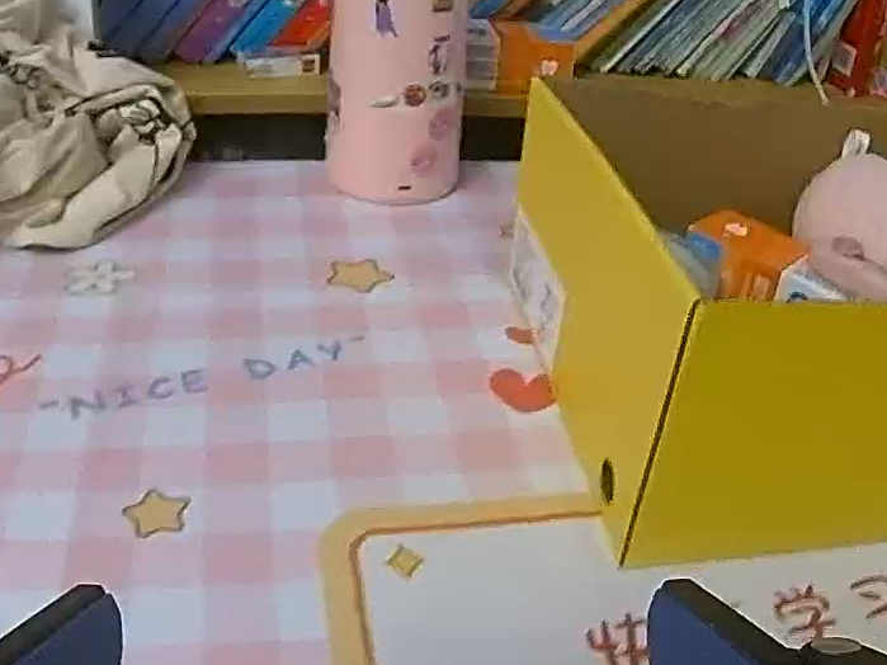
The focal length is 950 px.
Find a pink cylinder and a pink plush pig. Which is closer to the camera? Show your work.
Pink cylinder: at (400, 64), depth ≈ 53.2 cm
Pink plush pig: at (882, 235), depth ≈ 42.7 cm
Depths: 42.7 < 53.2
Answer: pink plush pig
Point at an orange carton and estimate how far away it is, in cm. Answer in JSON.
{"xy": [742, 254], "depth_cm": 44.8}
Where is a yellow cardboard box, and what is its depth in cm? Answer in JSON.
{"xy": [869, 406], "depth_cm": 30.9}
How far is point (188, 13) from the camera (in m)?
0.652
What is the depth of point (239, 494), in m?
0.369
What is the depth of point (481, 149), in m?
0.703
